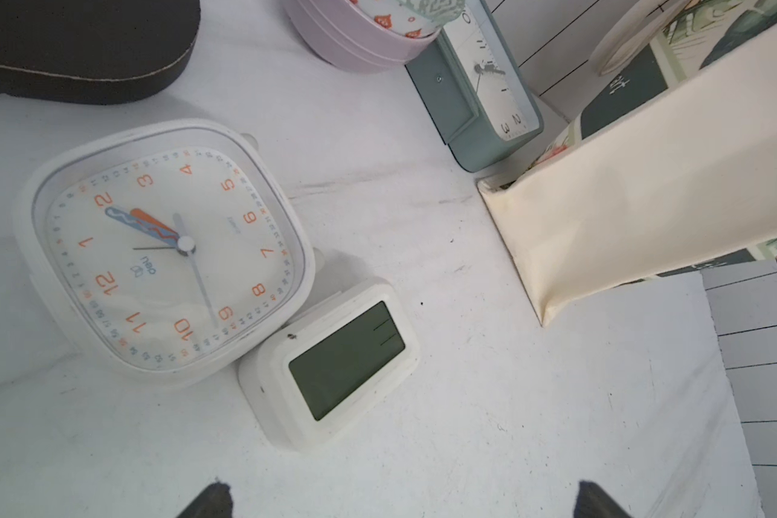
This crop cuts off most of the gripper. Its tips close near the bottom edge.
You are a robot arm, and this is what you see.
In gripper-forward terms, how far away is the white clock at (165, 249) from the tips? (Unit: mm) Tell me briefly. 83 millimeters forward.
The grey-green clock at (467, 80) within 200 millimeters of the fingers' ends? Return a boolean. false
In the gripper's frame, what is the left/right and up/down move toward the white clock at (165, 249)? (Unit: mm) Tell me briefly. Approximately 89 millimeters to the left and 23 millimeters up.
